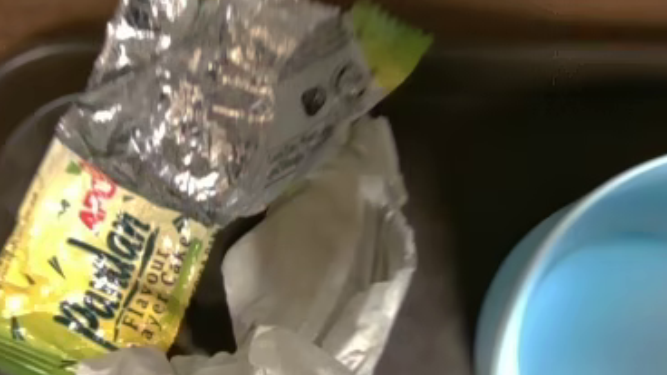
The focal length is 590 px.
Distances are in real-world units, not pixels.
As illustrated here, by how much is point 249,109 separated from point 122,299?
0.069m

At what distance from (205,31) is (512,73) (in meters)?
0.099

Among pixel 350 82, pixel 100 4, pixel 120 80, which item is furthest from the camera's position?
pixel 100 4

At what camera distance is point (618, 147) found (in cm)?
19.7

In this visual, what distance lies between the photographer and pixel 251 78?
15.7 cm

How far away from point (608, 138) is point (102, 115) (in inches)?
6.18

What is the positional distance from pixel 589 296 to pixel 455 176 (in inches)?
2.09

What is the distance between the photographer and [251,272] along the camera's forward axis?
171mm

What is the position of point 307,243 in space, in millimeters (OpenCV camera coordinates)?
(-7, 16, 162)

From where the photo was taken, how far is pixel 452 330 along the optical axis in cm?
18.9

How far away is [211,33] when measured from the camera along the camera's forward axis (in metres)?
0.158

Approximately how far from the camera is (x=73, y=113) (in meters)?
0.159

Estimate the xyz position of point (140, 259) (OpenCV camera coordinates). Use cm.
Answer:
(-5.7, 2.1, 17.0)

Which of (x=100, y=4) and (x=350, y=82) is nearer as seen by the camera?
(x=350, y=82)

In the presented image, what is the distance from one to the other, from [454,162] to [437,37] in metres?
0.040

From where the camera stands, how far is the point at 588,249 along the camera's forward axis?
7.05 inches

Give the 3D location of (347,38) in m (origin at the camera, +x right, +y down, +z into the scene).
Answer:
(0.003, -0.031, 0.123)

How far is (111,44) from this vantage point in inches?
6.25

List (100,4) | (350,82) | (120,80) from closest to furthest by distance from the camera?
(350,82) → (120,80) → (100,4)

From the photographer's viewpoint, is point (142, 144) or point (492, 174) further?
point (492, 174)

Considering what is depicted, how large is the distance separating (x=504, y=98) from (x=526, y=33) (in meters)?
0.023

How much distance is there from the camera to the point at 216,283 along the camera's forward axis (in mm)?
179

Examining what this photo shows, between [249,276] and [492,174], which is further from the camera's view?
[492,174]
